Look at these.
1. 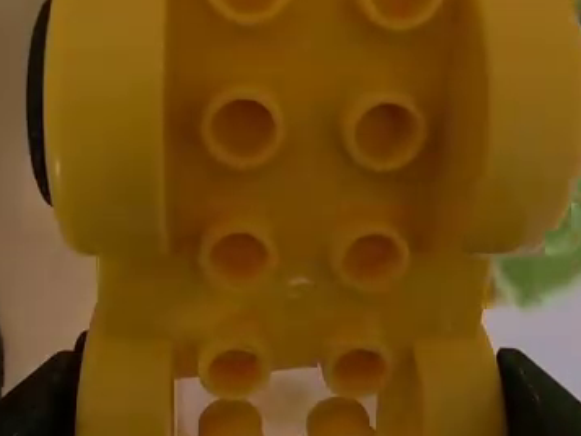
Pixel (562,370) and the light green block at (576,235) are 63 mm apart.
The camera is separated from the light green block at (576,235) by 138 mm.
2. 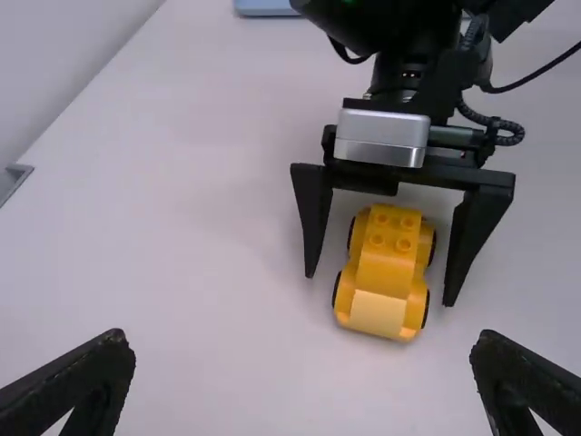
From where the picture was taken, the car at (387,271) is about 212 mm away.
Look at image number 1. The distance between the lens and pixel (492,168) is 67 mm.
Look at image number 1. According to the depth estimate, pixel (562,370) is 185 mm from the camera.
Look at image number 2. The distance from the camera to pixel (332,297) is 256 mm.
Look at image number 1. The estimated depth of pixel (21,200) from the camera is 141 mm.
